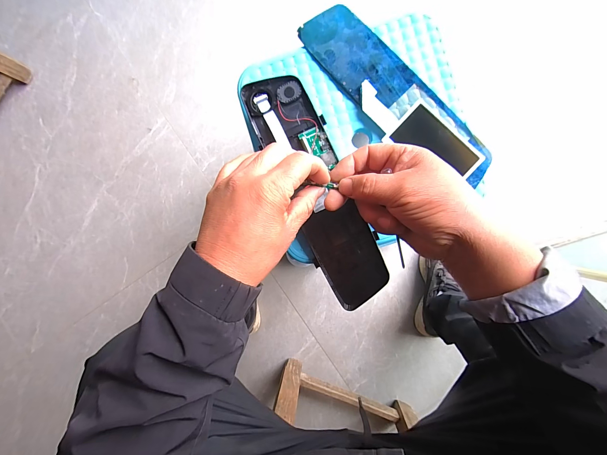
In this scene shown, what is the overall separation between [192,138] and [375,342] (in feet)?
2.693

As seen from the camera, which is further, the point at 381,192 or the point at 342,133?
the point at 342,133

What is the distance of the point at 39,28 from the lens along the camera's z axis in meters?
0.797

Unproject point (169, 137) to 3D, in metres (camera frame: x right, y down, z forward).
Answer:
(-0.403, -0.272, 0.803)

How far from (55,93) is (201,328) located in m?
1.026

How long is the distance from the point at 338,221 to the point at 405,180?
119mm

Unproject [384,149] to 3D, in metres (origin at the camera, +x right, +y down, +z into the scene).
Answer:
(0.076, -0.073, 0.250)

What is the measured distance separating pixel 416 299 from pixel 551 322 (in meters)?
0.618

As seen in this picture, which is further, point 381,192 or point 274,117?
point 274,117

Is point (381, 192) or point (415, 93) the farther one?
point (415, 93)

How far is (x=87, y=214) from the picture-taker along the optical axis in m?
0.829

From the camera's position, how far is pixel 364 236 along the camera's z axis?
0.328m

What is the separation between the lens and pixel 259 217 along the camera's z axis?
0.666 ft

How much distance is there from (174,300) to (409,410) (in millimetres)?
825

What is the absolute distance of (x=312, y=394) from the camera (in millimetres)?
814

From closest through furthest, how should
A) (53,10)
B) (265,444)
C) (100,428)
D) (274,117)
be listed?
(100,428), (274,117), (265,444), (53,10)

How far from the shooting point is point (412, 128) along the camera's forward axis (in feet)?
1.043

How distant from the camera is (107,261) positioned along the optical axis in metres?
0.844

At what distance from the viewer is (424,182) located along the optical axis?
217 millimetres

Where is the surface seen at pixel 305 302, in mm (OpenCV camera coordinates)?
(6, 226, 805)

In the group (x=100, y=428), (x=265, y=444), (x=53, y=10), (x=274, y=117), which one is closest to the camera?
(x=100, y=428)

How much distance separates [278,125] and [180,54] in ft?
2.304

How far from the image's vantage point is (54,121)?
2.676 feet
